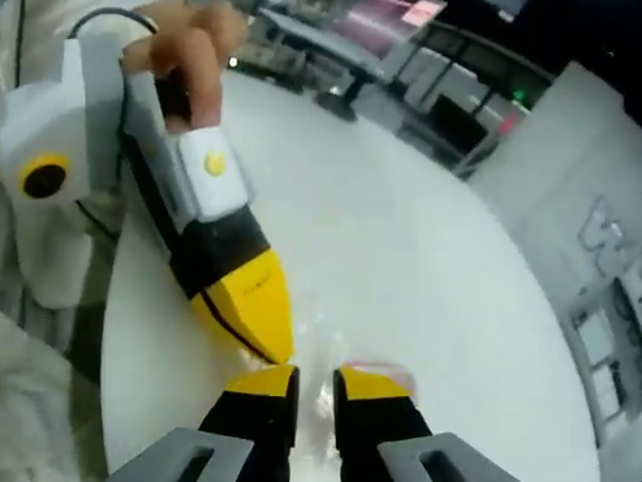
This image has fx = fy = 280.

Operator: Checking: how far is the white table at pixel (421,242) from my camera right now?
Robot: 35.1 cm
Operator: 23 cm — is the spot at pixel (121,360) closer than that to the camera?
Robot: Yes
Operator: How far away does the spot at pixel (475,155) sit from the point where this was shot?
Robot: 255.1 cm
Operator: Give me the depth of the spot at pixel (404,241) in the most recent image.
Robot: 32.4 cm
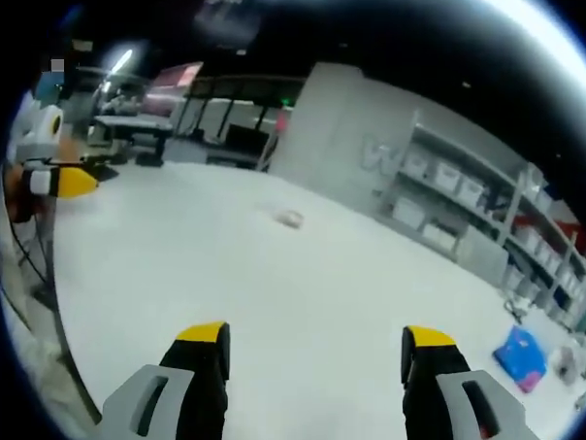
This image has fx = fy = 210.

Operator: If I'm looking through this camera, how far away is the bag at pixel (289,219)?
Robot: 45.4 cm
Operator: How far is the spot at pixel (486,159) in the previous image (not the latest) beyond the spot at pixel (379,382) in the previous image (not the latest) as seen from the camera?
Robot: 239.6 cm
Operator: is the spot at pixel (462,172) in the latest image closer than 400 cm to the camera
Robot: Yes
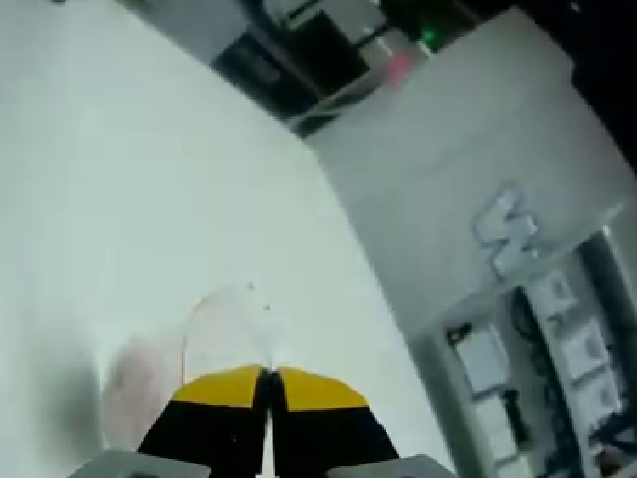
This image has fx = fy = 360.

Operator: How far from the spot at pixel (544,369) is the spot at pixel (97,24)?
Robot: 291.8 cm
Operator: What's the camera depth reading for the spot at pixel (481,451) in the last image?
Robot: 182.5 cm
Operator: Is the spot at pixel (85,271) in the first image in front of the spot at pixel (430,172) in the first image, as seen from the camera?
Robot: Yes
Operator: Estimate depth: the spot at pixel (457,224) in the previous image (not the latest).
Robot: 220.1 cm
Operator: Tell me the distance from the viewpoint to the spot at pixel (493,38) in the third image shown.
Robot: 241.6 cm
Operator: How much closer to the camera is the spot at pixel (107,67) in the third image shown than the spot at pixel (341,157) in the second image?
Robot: 250.4 cm
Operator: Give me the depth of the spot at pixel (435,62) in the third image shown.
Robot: 256.7 cm
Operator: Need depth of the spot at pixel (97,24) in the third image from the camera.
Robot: 35.2 cm
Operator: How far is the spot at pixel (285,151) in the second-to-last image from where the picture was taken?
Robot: 301.7 cm
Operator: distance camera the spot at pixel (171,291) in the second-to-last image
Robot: 15.6 cm
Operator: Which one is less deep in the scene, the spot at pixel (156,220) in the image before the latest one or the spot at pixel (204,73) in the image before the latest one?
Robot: The spot at pixel (156,220) in the image before the latest one
